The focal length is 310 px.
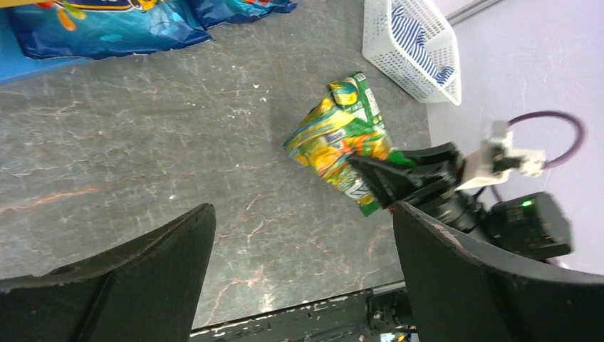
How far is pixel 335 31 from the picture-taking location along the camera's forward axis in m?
0.680

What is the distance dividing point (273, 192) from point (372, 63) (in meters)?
0.444

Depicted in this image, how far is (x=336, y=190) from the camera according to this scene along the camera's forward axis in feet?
1.925

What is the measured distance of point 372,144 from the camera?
379 mm

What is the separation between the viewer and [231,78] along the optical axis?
0.474 meters

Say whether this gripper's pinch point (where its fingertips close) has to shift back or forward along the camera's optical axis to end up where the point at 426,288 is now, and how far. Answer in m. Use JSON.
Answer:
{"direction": "back", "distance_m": 0.041}

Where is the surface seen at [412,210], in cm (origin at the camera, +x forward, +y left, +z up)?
(12.9, -4.4, -1.6)

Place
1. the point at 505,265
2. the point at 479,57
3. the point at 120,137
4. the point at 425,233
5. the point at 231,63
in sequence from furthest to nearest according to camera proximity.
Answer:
the point at 479,57 → the point at 231,63 → the point at 120,137 → the point at 425,233 → the point at 505,265

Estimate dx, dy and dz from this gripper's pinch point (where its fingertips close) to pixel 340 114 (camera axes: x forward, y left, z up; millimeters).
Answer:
(215, -41, 87)

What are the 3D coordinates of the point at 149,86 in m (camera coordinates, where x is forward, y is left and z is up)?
(0.388, 0.200, 0.108)

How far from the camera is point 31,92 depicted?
0.309m

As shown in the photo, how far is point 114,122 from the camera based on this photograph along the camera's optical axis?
35.5 centimetres

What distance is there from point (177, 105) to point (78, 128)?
0.117m

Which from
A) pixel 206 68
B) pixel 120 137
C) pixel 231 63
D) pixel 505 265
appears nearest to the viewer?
pixel 505 265

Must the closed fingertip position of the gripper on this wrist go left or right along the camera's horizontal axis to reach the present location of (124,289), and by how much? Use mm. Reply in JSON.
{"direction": "left", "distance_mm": 43}

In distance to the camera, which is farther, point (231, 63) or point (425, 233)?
point (231, 63)

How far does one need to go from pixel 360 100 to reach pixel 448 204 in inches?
13.80

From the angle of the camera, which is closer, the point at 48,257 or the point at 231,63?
the point at 48,257

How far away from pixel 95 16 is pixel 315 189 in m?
0.384

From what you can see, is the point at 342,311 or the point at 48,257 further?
the point at 342,311

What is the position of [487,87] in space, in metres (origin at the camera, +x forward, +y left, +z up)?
(0.834, -0.493, 0.231)

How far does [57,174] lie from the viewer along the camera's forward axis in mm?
311

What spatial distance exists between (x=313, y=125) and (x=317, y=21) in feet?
1.200

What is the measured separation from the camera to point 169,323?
0.099 meters

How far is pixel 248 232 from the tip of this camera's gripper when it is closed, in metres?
0.316

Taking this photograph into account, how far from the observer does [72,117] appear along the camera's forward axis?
0.328 meters

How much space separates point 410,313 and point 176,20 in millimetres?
609
